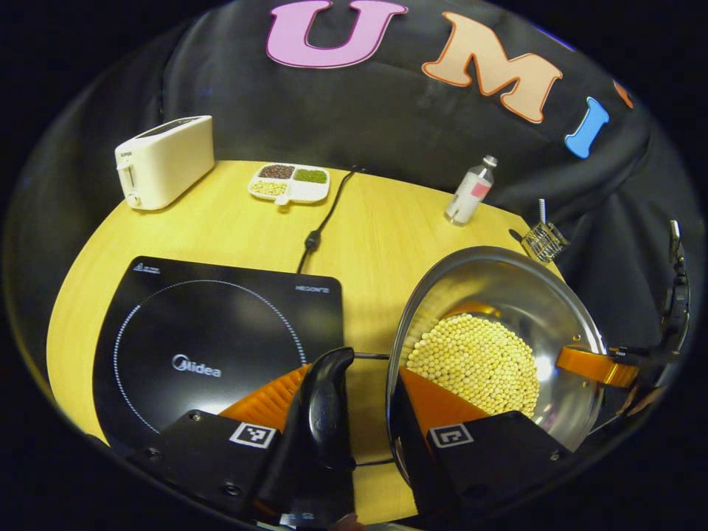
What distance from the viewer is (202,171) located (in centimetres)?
39.9

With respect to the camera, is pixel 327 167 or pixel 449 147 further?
pixel 327 167

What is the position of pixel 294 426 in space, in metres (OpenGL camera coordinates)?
(-0.025, -0.075, -0.074)

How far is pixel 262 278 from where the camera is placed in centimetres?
23.4

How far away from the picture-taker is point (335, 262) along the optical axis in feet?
1.106

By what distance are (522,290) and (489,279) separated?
0.049 metres

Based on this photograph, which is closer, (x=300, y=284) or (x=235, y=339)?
(x=235, y=339)

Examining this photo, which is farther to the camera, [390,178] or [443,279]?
[390,178]

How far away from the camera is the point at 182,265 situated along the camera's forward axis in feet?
0.711

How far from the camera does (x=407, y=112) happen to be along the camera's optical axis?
1.384ft

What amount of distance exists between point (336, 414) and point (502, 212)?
0.748m

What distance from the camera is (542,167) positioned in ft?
1.542

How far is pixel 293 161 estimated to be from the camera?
0.549m

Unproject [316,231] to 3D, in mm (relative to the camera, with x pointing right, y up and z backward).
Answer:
(-57, 58, -353)

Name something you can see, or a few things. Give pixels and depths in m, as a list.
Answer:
- pot (493, 347): 0.183 m
- induction cooktop (206, 347): 0.168 m
- table (383, 235): 0.400 m

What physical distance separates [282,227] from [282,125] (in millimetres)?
337

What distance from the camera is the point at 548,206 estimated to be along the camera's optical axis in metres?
0.578

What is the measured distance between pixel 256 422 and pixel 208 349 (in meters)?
0.131
